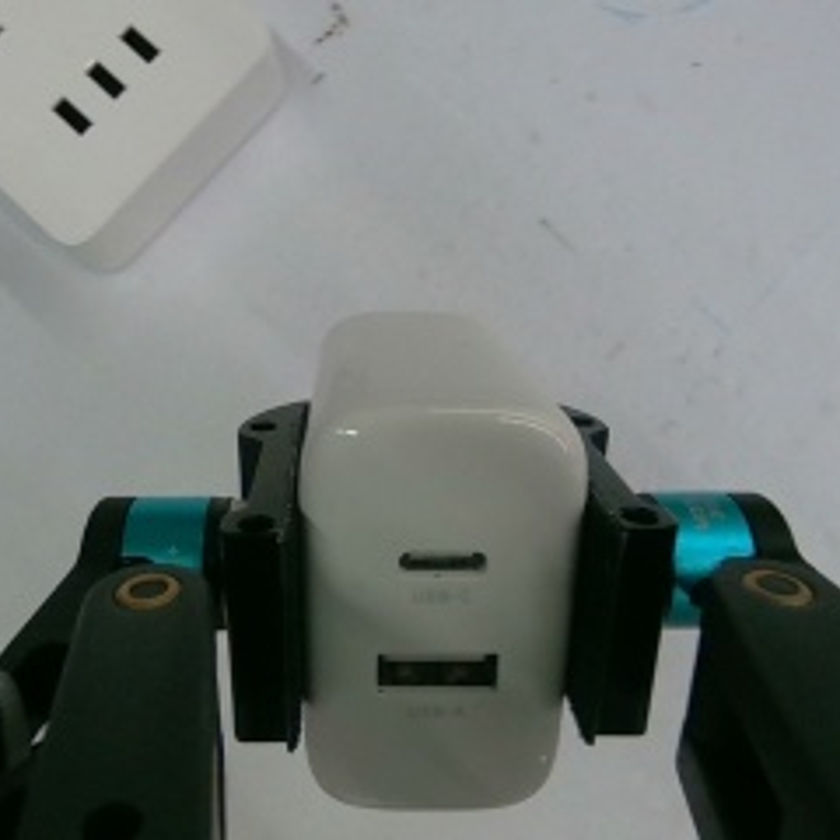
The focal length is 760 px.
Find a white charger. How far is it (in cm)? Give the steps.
Position in the image: (442, 460)
Opposite edges: (309, 561), (572, 561)
Apparent size = 572 - 309 = 263 px
Real size ≈ 2.9 cm
Distance = focal length · real size / apparent size = 760 · 2.9 / 263 = 8.4 cm
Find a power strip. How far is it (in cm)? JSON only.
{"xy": [96, 96], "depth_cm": 21.4}
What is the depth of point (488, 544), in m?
0.082
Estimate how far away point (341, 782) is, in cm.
9.2
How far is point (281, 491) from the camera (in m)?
0.085
